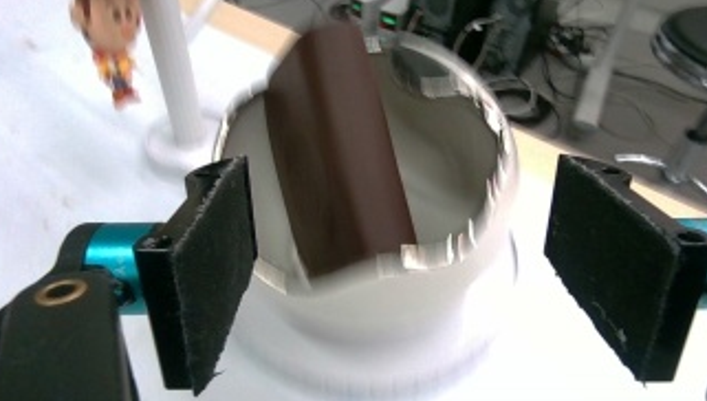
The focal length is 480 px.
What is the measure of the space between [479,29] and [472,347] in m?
1.498

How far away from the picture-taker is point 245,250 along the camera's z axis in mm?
108

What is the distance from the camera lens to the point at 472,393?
0.719 feet

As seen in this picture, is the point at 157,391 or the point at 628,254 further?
the point at 157,391

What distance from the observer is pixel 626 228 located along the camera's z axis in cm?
8.3

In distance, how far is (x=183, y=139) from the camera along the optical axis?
0.311 meters

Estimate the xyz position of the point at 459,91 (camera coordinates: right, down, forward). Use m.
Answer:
(0.043, -0.044, 0.193)

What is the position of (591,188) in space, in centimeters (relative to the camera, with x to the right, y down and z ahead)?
(4.8, -0.2, 9.5)

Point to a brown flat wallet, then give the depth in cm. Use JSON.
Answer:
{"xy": [338, 168], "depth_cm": 17.3}

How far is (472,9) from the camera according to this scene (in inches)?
59.58

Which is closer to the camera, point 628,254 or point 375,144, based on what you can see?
point 628,254

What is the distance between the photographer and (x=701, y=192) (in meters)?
1.250

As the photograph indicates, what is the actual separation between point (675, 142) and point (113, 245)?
174.3 cm

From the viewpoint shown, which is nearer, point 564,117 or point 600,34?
point 564,117

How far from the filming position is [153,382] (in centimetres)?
21.7

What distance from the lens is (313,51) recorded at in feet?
0.614

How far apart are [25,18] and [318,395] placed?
458 millimetres

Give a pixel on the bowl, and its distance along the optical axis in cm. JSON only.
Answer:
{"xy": [382, 283], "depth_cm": 15.9}

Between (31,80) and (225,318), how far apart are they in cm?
38.9
